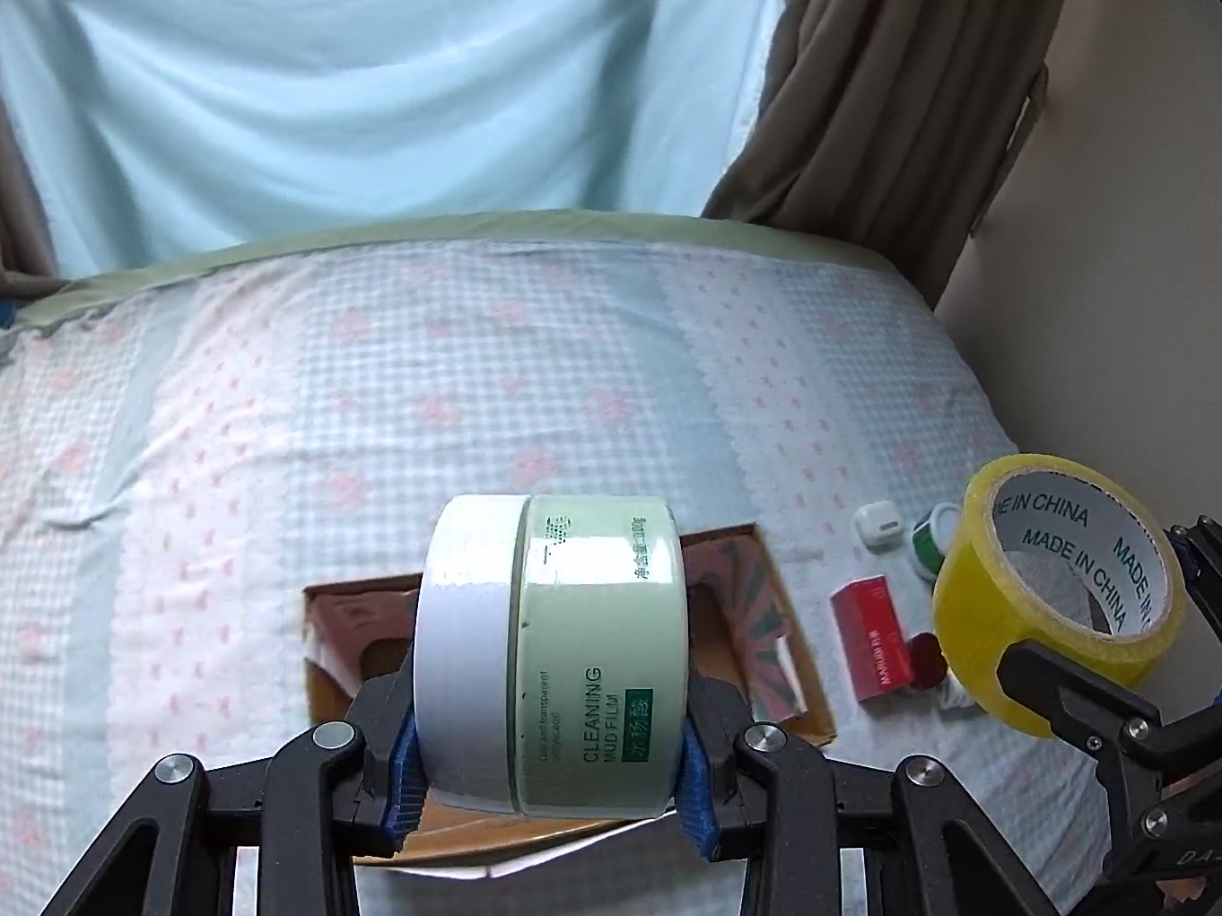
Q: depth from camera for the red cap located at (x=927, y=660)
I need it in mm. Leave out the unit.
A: 398
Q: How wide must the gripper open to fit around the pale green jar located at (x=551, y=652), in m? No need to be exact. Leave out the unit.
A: 0.04
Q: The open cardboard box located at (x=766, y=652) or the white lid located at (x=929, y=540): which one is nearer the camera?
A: open cardboard box
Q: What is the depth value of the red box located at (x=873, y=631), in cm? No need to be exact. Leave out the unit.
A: 41
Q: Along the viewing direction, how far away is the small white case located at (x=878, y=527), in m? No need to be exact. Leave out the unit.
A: 0.49
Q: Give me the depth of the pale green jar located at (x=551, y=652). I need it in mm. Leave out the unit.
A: 85
